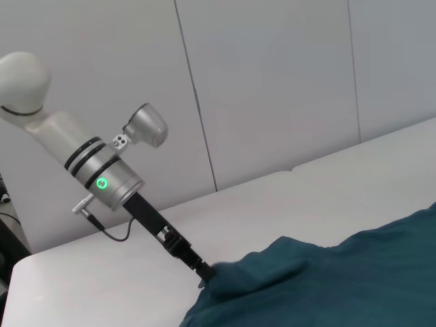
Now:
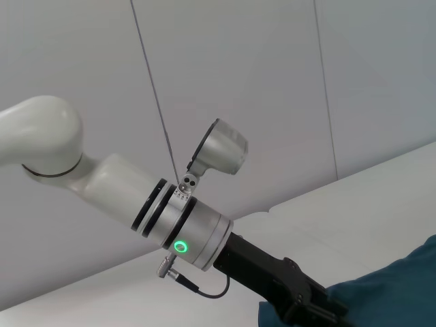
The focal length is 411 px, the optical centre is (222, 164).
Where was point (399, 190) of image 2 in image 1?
[422, 152]
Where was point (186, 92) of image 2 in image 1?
[215, 50]
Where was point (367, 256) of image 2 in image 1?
[388, 208]
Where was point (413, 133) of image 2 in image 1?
out of view
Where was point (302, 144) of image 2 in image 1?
[326, 106]
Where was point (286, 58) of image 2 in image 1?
[314, 19]
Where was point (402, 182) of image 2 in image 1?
[425, 145]
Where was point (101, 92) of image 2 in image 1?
[135, 48]
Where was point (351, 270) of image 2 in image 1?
[371, 220]
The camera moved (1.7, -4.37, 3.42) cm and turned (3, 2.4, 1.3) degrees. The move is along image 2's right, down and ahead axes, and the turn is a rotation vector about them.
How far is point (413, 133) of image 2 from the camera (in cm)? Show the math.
Same point in image 1: out of view, so can't triangulate
Depth: about 111.0 cm
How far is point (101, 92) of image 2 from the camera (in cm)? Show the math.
Same point in image 1: (135, 48)
Lens distortion: small
With the camera's turn undone = (135, 48) rotated by (-3, -2.4, -1.3) degrees = (116, 72)
Shift in y = 72 - 92 = -20 px
Pixels from centre = 72 - 164 = -92 px
Depth = (focal length * move down - pixels from centre * move ahead) / shift = (411 * (-4.37) - (-92) * 3.42) / (-20) = (-1796.07 - (-314.64)) / (-20) = -1481.43 / (-20) = 74.1 cm
